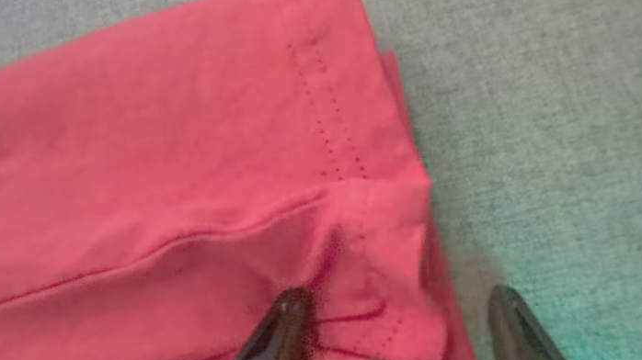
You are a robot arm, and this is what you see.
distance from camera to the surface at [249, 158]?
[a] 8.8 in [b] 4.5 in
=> b
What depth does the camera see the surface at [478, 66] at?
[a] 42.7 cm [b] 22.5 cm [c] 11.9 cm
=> c
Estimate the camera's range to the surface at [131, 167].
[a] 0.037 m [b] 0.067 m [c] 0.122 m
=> c
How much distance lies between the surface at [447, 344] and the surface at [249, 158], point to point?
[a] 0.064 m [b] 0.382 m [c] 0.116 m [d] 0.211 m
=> a
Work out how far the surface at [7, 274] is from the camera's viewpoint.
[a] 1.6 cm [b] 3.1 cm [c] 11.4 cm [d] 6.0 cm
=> c
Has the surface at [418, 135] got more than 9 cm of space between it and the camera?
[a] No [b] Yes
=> b
